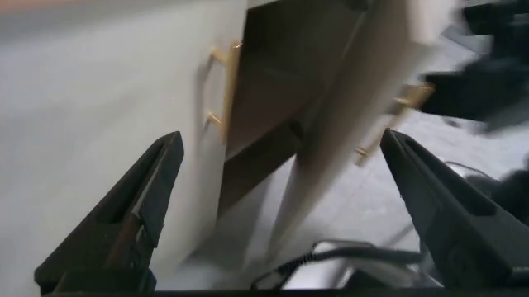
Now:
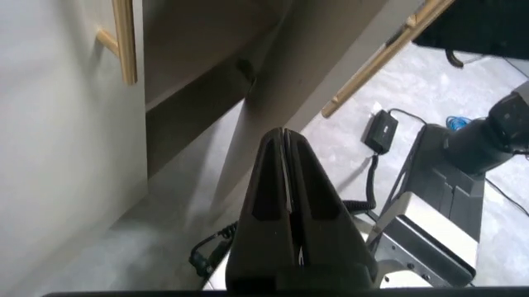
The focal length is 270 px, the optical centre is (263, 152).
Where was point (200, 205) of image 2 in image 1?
[256, 249]
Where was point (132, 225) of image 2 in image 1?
[200, 263]
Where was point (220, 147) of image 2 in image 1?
[274, 197]
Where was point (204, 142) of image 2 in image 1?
[261, 193]
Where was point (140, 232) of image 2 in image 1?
[206, 269]
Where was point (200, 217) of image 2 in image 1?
[256, 260]
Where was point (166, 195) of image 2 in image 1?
[228, 239]
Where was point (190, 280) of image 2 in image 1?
out of view
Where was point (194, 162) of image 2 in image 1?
[252, 211]
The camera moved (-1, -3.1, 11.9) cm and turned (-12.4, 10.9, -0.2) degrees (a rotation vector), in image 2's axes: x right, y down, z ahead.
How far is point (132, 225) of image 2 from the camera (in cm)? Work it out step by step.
Match in image 1: (200, 263)
Lens distortion: small
With the camera's turn undone = (200, 263) rotated by (12.4, -10.9, 0.2) degrees = (148, 204)
Disparity in y = 204 - 225 = -21 px
Pixels from centre = 204 - 152 = 52 px
Depth = (focal length × move down - pixels from centre × move ahead) / disparity = (270 × (-3.1) - 52 × 11.9) / (-21) = (-837 - 618.8) / (-21) = -1455.8 / (-21) = 69.3 cm
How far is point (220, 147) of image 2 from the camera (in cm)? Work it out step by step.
Match in image 1: (274, 197)
Lens distortion: small
With the camera's turn undone = (274, 197) rotated by (12.4, -10.9, 0.2) degrees = (222, 138)
Disparity in y = 138 - 147 = -9 px, too small to triangulate
Depth by eye ≈ 87.1 cm
